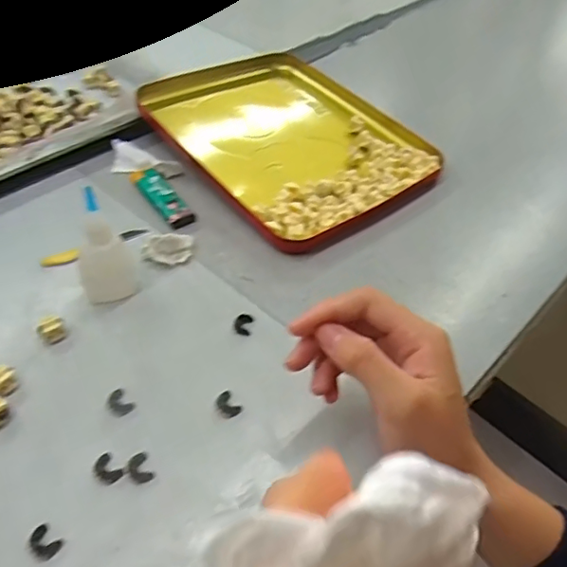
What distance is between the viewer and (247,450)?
32.2cm

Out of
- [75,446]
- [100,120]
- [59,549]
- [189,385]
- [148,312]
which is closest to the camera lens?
[59,549]

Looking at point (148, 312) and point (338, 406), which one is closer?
point (338, 406)

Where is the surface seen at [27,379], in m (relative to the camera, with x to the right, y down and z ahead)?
(-0.159, 0.060, 0.347)

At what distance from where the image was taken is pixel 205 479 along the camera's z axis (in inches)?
12.15

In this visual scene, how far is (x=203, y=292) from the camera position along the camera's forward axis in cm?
40.4

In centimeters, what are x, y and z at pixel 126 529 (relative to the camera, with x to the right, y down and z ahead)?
(-8.0, 12.6, 28.5)

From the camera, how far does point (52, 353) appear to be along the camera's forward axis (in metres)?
0.36

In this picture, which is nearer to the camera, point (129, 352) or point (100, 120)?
point (129, 352)

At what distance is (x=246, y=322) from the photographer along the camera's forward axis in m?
0.39

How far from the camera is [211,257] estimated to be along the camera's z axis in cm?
43.1

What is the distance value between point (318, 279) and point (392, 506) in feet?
1.09

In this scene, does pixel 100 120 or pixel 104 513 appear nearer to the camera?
pixel 104 513

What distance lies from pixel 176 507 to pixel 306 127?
0.38 meters

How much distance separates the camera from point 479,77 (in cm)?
201.8

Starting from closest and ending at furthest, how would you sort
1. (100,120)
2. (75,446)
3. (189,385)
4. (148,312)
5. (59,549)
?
1. (59,549)
2. (75,446)
3. (189,385)
4. (148,312)
5. (100,120)

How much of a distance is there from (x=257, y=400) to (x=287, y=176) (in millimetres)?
231

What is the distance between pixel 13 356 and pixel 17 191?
0.17 m

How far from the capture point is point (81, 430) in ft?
1.06

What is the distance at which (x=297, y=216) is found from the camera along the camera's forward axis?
0.45 metres

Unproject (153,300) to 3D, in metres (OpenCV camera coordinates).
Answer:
(-0.092, 0.012, 0.394)

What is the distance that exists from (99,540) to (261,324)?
165 mm

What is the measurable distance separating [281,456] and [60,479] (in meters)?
0.12
